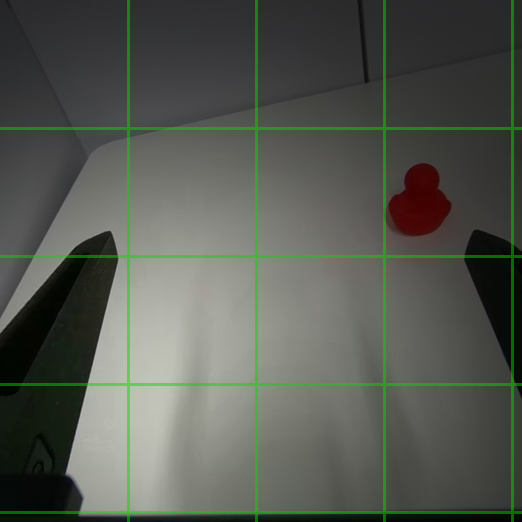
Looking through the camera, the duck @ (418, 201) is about 13.5 inches away.
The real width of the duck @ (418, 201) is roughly 1.5 inches.
